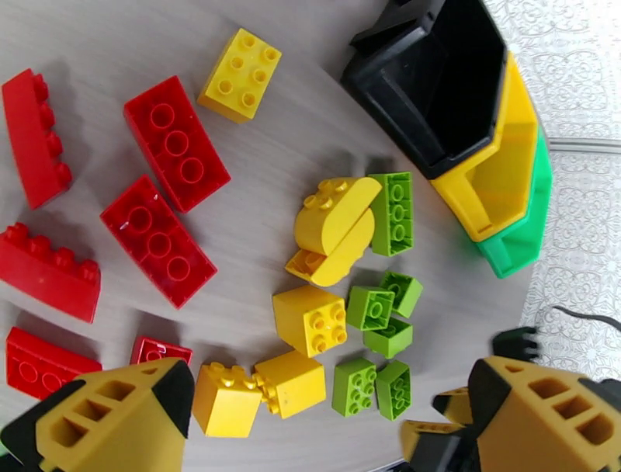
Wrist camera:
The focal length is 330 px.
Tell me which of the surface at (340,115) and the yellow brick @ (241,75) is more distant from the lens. That would be the surface at (340,115).
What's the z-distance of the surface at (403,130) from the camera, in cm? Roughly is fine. That's 23 cm.
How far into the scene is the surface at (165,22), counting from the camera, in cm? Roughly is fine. Close to 15 cm.
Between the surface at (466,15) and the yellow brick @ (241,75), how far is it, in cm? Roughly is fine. I get 24 cm.
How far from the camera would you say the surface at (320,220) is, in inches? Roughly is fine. Depth: 8 in.
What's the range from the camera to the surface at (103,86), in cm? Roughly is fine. It's roughly 13 cm from the lens.
